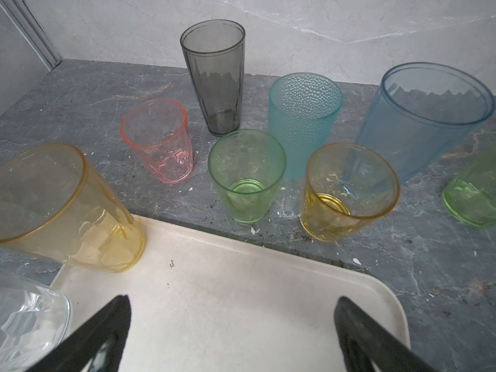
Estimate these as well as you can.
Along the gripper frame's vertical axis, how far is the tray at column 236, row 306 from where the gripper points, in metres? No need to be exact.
down by 0.12
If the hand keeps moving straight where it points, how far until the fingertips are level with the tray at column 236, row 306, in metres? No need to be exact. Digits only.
0.09
